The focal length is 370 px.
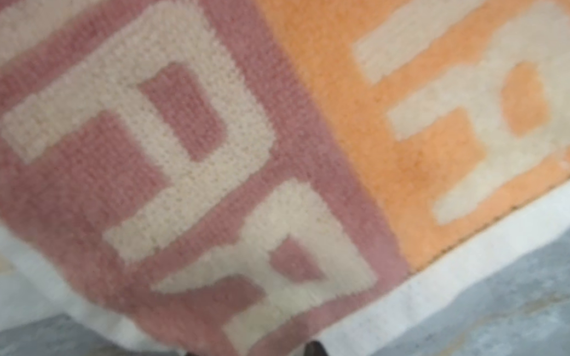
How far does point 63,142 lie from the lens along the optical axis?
67 mm

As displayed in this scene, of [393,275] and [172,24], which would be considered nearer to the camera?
[172,24]

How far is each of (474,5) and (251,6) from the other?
4.6cm

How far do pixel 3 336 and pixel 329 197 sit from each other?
82 mm

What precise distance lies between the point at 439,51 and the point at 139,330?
0.283 ft

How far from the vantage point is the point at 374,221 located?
0.286 ft

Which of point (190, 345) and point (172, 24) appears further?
point (190, 345)

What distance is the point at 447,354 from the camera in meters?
0.112

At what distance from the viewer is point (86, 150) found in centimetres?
6.8

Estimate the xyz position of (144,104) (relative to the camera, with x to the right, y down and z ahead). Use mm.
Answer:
(-27, -13, 69)

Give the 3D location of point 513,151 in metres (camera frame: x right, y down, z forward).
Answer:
(0.053, -0.006, 0.090)

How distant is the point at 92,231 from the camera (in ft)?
0.243

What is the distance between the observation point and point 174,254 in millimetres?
79

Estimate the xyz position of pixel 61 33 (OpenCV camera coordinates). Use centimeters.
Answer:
(-4.1, -2.4, 6.2)

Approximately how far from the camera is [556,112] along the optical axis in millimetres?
88

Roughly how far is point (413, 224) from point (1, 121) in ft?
0.290

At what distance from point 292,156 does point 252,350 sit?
0.046 metres

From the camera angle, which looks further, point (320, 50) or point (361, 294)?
point (361, 294)

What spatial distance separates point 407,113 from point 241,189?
0.038 meters

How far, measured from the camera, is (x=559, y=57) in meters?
0.083

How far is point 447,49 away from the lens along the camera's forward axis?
7.8cm
